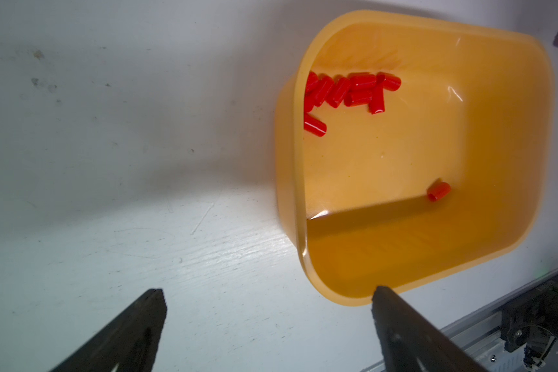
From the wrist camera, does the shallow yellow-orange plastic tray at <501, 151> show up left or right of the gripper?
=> right
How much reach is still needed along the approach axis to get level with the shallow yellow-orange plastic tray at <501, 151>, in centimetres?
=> 13.7 cm
